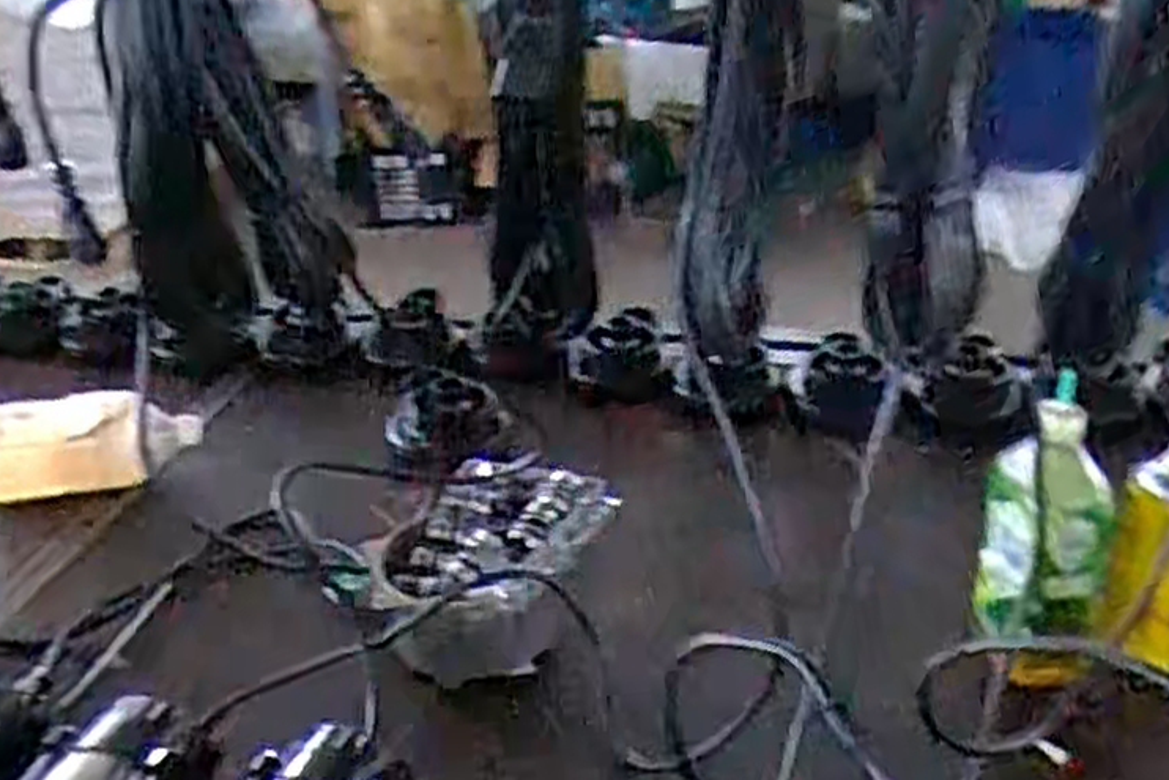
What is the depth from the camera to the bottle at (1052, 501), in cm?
90.2
